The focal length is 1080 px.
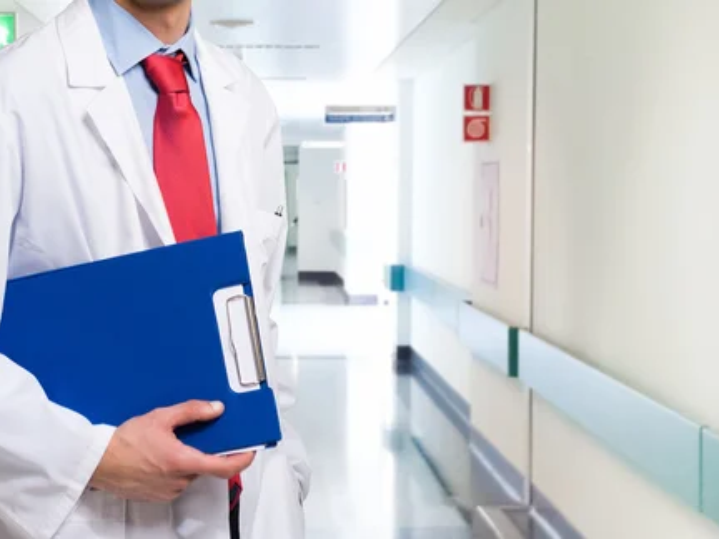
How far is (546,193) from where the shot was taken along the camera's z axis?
18.4 feet

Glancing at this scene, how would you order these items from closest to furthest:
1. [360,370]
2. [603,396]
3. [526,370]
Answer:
[603,396]
[526,370]
[360,370]

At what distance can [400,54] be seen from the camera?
8977mm

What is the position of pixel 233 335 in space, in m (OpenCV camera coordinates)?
(-0.14, 0.07, 1.16)

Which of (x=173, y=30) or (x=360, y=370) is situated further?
(x=360, y=370)

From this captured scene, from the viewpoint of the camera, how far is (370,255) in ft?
59.7

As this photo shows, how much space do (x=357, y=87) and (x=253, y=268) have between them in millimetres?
11152

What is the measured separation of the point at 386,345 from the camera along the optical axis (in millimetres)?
12797

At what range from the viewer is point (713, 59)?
3418 mm

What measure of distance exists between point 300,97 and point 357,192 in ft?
14.9

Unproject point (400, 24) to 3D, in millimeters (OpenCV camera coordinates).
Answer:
(285, -1717, 7538)

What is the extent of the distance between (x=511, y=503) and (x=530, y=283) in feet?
4.07

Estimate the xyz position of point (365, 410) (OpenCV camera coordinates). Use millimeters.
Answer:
(47, 1145, 8768)

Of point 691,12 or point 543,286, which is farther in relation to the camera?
point 543,286

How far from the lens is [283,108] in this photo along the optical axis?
15.7 metres

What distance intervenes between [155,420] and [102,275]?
0.17 metres

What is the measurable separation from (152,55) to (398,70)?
354 inches

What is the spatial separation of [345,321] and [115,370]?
1418 cm

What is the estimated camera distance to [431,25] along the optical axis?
740 centimetres

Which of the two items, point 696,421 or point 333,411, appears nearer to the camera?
point 696,421

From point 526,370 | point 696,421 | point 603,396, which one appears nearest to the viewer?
point 696,421

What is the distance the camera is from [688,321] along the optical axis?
3630 millimetres

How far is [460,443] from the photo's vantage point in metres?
7.68
